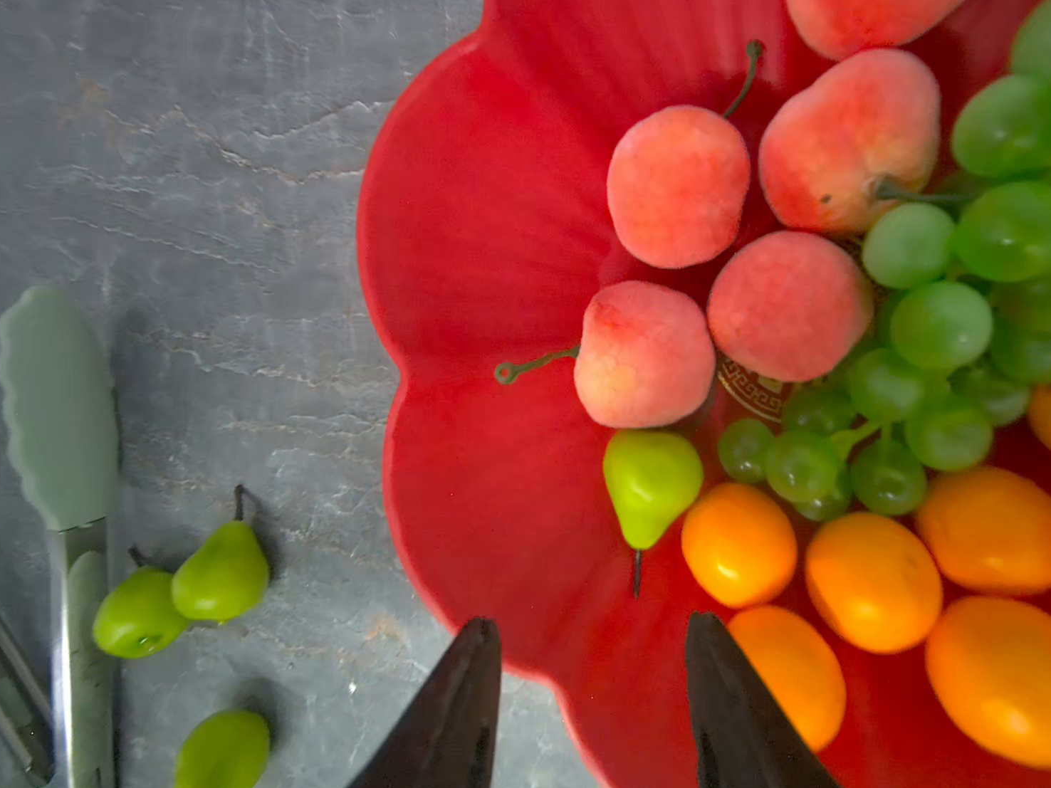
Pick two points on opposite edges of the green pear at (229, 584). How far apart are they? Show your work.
Real span ≈ 2.9 cm
Edges: (197, 551), (252, 607)
Span in pixels = √((252 - 197)² + (607 - 551)²) = 78 px
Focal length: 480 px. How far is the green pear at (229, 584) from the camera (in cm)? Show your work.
Depth = focal length × real span / span in pixels = 480 × 2.9 / 78 = 17.8 cm
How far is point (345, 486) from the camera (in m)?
0.197
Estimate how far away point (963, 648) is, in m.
0.116
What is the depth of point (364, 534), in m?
0.196
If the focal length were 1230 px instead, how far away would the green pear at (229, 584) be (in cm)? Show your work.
Depth = focal length × real span / span in pixels = 1230 × 2.9 / 78 = 45.7 cm
